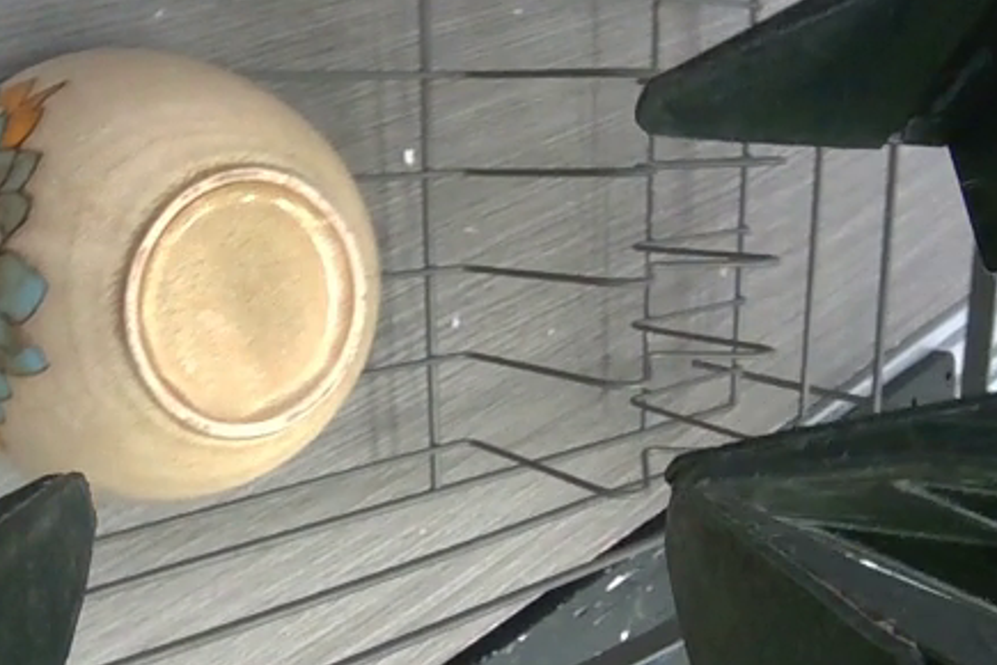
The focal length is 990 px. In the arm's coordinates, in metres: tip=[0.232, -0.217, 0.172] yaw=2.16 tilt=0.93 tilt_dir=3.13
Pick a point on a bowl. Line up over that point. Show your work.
Bowl: at (179, 276)
Where the gripper would land: (172, 416)
Offset right in the image: about 0.001 m
Offset up in the image: about 0.029 m
Image right, in the arm's axes = (cos(yaw), sin(yaw)) = (cos(2.16), sin(2.16)) = (-0.556, 0.831)
Image up, in the arm's axes = (-sin(yaw), cos(yaw)) = (-0.831, -0.556)
Move = offset right * image right + offset up * image up = 0.001 * (-0.556, 0.831) + 0.029 * (-0.831, -0.556) = (-0.025, -0.015) m
Goal = tip + move = (0.232, -0.217) + (-0.025, -0.015) = (0.207, -0.232) m
Length of the move = sqrt((-0.025)^2 + (-0.015)^2) = 0.029 m
Lined up to begin with (within 0.02 m)? 0.029 >= 0.02, so no
